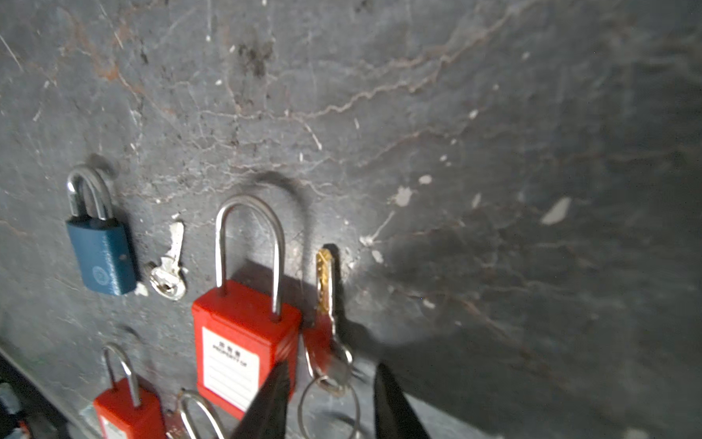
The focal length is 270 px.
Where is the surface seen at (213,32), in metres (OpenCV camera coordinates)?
(-0.047, -0.060, 0.088)

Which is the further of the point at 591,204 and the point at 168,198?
the point at 168,198

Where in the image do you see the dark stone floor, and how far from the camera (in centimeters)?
(460, 151), 7.3 centimeters

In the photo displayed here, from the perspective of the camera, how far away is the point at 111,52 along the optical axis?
4.18 inches

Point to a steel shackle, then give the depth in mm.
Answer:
[278,260], 95 mm

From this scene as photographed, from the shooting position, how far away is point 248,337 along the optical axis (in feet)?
0.293

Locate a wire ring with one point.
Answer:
(301, 412)

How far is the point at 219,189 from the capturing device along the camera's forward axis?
104mm

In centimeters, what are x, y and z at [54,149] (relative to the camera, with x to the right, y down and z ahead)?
(-17.0, -3.8, 14.0)

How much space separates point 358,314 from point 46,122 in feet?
0.641

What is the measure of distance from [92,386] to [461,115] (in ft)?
1.061

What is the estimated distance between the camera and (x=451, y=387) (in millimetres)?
91

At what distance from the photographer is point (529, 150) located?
6.8 cm

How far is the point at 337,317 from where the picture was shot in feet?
0.327

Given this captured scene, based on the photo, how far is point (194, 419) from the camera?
0.157 metres

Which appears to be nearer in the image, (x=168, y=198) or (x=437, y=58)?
(x=437, y=58)

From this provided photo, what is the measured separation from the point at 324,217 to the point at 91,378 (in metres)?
0.267

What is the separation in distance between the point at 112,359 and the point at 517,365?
0.250 meters

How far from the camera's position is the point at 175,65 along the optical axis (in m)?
0.097

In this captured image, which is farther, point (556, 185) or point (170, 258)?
point (170, 258)
